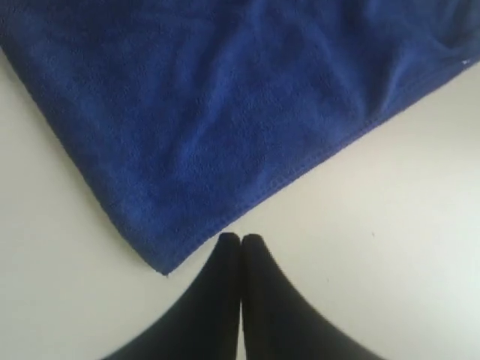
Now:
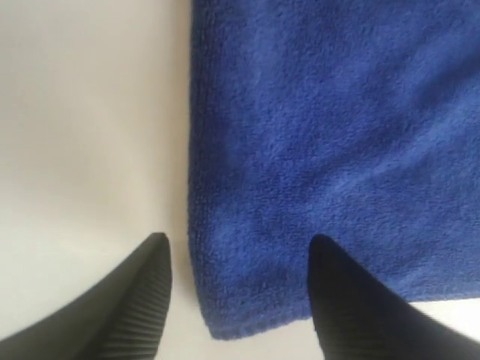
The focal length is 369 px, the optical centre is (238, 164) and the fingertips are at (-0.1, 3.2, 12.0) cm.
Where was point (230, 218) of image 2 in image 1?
[133, 205]
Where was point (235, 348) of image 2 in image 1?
[179, 274]
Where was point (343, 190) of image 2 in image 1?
[190, 153]
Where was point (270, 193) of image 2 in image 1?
[149, 179]
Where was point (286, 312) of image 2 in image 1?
[198, 237]
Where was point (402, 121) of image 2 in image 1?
[193, 100]
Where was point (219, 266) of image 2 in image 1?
[141, 233]
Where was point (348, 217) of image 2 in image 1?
[203, 166]
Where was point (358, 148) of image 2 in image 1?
[181, 127]
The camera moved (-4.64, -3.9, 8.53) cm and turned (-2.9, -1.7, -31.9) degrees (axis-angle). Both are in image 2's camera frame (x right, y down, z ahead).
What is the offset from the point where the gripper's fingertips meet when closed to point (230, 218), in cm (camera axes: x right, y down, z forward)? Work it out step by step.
In image 1: (133, 205)
Lens distortion: small
Corrected for the turn = (133, 205) rotated by (2.9, 1.7, 31.9) degrees = (144, 129)
Disparity in y = 129 - 218 = -89 px
Pixels from centre = 129 - 164 = -35 px
Depth = (focal length * move down - pixels from centre * move ahead) / disparity = (369 * (-3.9) - (-35) * 8.53) / (-89) = (-1439.1 - (-298.55)) / (-89) = -1140.55 / (-89) = 12.8 cm
Right of the camera = (x - centre x) * depth / focal length = (230 - 238) * 12.8 / 369 = -0.3 cm
Down from the camera = (y - centre y) * depth / focal length = (218 - 164) * 12.8 / 369 = 1.9 cm
Offset = (right, down, depth) - fingertips = (-0.3, 1.9, 12.8) - (-0.1, 3.2, 12.0) = (-0.2, -1.3, 0.8) cm
Between the fingers? maybe
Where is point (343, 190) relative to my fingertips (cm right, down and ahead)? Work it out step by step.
In image 1: (190, 153)
Lens distortion: small
Corrected for the turn = (190, 153) rotated by (2.9, 1.7, 31.9) degrees = (218, 114)
Disparity in x = 218 - 343 = -125 px
Pixels from centre = 218 - 238 = -20 px
Depth = (focal length * move right - pixels from centre * move ahead) / disparity = (369 * (-4.64) - (-20) * 8.53) / (-125) = (-1712.16 - (-170.6)) / (-125) = -1541.56 / (-125) = 12.3 cm
Right of the camera = (x - centre x) * depth / focal length = (343 - 238) * 12.3 / 369 = 3.5 cm
Down from the camera = (y - centre y) * depth / focal length = (190 - 164) * 12.3 / 369 = 0.9 cm
Offset = (right, down, depth) - fingertips = (3.5, 0.9, 12.3) - (-0.1, 3.2, 12.0) = (3.6, -2.3, 0.3) cm
Between the fingers? no
